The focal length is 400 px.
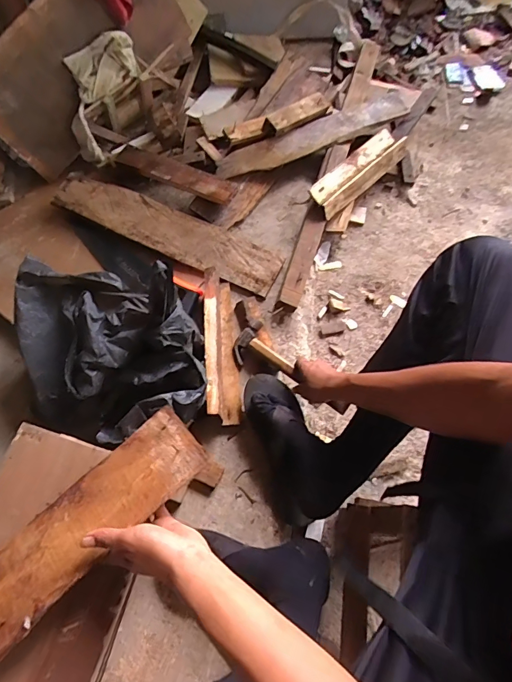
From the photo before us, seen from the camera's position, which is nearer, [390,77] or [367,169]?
[367,169]

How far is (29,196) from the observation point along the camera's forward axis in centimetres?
96.3

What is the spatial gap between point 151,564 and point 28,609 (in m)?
0.16

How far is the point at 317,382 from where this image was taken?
2.182 feet

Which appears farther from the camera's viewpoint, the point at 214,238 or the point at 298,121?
the point at 298,121

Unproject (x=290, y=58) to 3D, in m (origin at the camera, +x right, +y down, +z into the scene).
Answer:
(0.089, -0.785, 1.134)

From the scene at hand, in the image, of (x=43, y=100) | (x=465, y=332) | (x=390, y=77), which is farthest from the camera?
(x=390, y=77)

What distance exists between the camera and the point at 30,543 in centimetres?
45.4

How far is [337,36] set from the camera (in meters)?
1.22

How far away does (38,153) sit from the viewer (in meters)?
0.97

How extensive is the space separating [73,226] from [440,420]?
86.6 cm

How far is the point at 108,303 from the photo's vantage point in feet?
2.40

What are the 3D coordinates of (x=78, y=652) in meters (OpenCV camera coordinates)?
(-0.203, 0.354, 0.431)

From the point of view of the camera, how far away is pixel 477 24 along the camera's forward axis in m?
1.36

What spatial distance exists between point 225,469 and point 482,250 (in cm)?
54.0

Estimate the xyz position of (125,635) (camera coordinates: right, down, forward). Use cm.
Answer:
(-21.1, 47.1, 61.3)

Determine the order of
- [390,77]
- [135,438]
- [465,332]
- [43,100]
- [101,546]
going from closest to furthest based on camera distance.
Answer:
[101,546], [135,438], [465,332], [43,100], [390,77]

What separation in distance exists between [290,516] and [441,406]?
1.195 ft

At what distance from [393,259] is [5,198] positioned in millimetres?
970

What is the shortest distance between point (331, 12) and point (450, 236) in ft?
2.46

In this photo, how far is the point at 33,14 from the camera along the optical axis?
0.82m

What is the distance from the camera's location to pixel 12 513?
49.2 centimetres

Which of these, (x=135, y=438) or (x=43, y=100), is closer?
(x=135, y=438)
